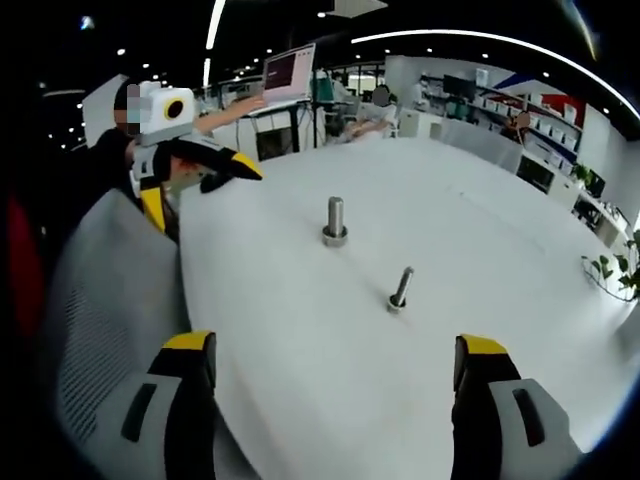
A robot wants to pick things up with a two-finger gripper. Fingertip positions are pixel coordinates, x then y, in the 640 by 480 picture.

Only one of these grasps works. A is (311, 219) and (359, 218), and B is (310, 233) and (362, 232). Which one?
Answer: A

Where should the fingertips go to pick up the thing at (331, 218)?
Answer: [[321, 215], [347, 226]]

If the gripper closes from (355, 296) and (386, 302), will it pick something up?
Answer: No

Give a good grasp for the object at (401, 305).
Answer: [[387, 288], [416, 294]]

